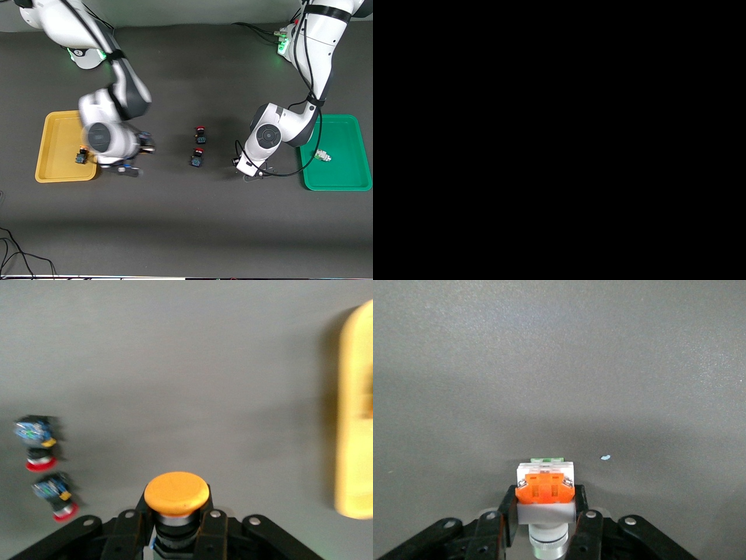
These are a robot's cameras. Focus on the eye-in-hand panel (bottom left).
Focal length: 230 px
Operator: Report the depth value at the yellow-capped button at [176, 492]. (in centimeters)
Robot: 12.9 cm
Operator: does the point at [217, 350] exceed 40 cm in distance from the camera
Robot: No
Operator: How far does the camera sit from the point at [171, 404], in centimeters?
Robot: 32.3 cm
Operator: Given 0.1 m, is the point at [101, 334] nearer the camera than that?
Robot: No
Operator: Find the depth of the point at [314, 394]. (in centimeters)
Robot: 31.3 cm
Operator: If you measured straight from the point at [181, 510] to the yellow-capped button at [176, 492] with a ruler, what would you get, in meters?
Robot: 0.012 m
